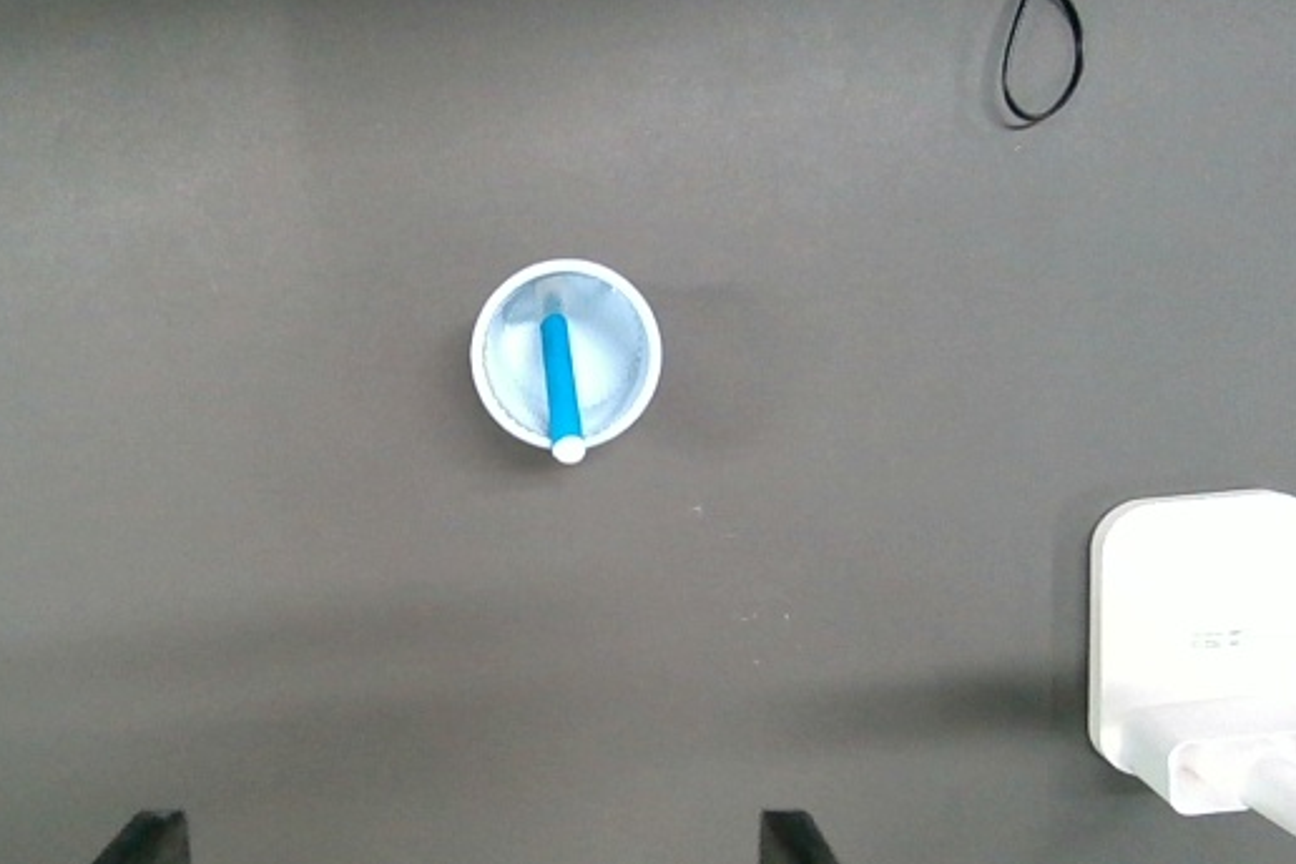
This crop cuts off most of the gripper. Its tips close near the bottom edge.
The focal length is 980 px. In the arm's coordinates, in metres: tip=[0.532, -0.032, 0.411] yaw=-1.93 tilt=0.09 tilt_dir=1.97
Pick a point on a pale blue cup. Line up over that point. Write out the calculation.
Pale blue cup: pixel (614, 360)
Going straight down, the gripper lands at: (540, 477)
Gap right in the image: about 0.042 m
Gap up in the image: about 0.069 m
Image right, in the arm's axes = (cos(yaw), sin(yaw)) = (cos(-1.93), sin(-1.93)) = (-0.352, -0.936)
Image up, in the arm's axes = (-sin(yaw), cos(yaw)) = (0.936, -0.352)
Move = gap right * image right + gap up * image up = 0.042 * (-0.352, -0.936) + 0.069 * (0.936, -0.352) = (0.050, -0.064) m
New position = tip + move = (0.532, -0.032) + (0.050, -0.064) = (0.582, -0.096) m
Length of the move = sqrt(0.050^2 + (-0.064)^2) = 0.081 m
Lined up before moving (within 0.02 m)? 0.081 >= 0.02, so no
